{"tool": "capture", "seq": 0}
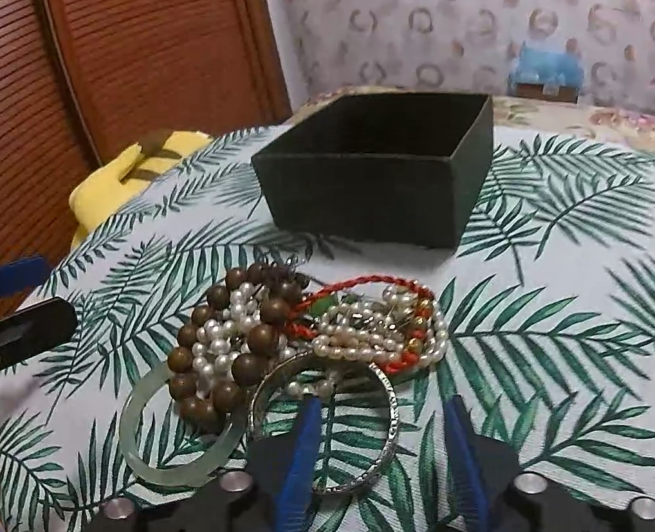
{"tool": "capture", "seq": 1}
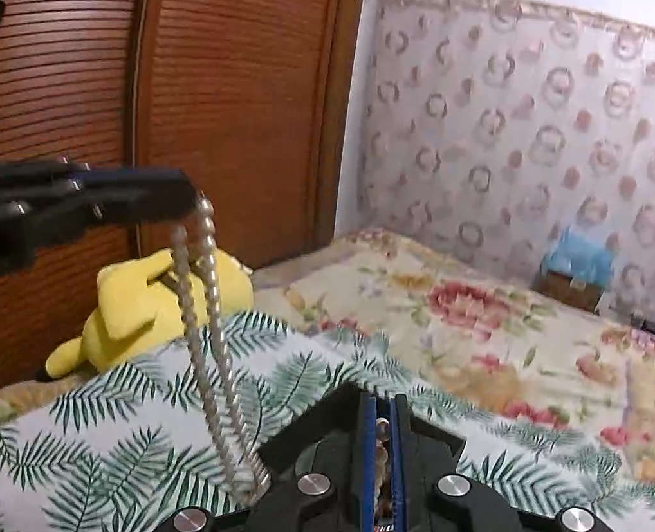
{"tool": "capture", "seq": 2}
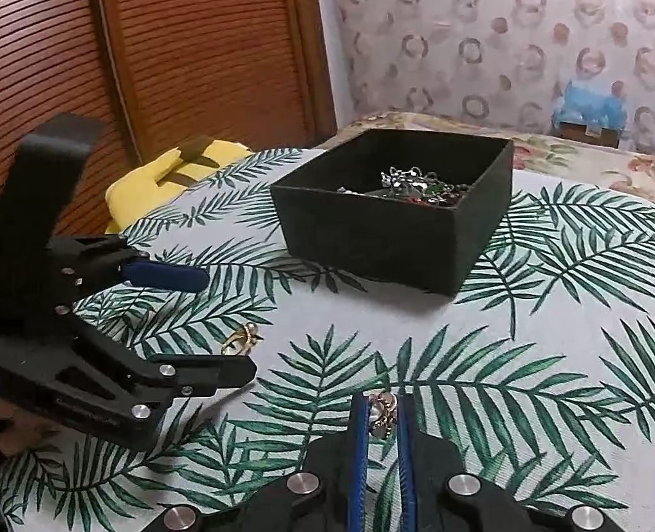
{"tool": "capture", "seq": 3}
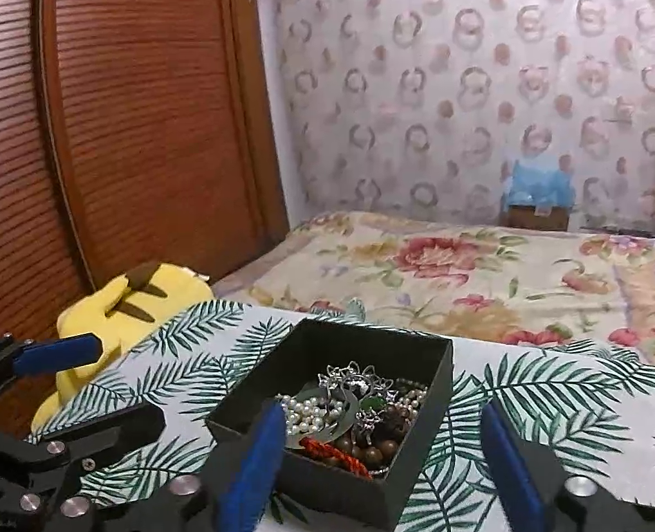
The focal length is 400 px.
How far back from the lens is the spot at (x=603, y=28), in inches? 52 inches
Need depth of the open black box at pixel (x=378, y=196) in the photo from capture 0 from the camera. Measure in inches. 8 inches
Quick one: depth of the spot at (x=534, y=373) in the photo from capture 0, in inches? 6 inches
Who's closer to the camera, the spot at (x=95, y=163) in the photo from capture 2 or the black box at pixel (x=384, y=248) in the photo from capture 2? the black box at pixel (x=384, y=248) in the photo from capture 2
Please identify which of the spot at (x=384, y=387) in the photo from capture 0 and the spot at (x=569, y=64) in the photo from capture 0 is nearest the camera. the spot at (x=384, y=387) in the photo from capture 0
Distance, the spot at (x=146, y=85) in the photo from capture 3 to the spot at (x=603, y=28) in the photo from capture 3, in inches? 78 inches
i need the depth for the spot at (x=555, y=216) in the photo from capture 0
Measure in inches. 9 inches
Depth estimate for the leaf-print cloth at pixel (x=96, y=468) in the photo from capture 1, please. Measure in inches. 12 inches
